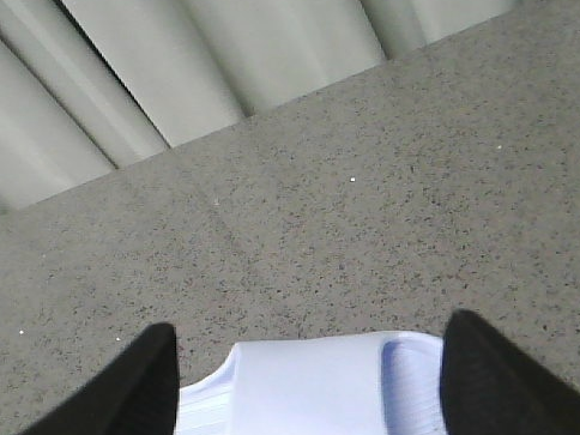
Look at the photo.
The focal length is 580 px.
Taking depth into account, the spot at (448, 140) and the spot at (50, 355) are 37 centimetres apart.
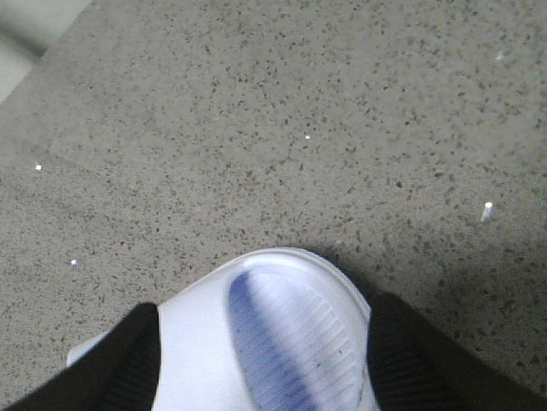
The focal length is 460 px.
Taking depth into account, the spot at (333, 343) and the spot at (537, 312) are 7 centimetres apart.
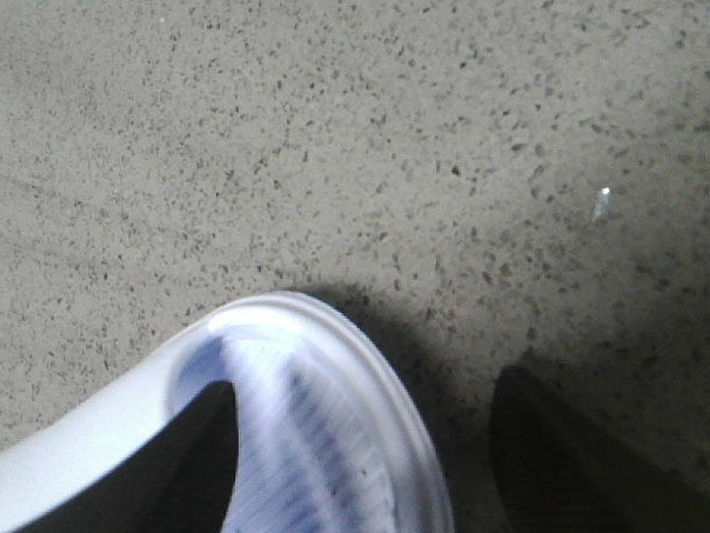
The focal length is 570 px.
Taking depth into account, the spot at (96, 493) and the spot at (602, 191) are 11 centimetres apart.
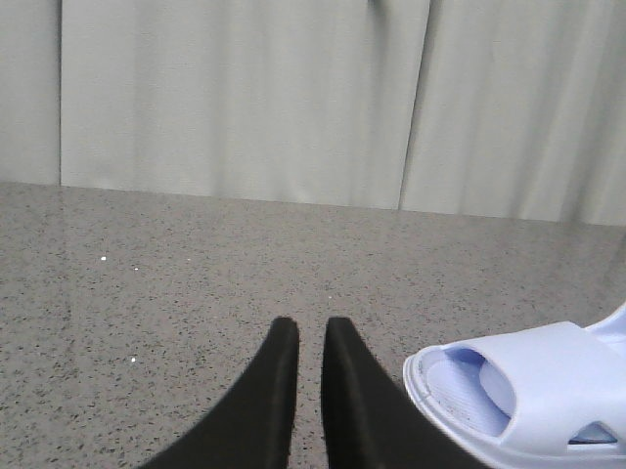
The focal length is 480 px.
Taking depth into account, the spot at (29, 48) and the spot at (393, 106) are 41 centimetres apart.
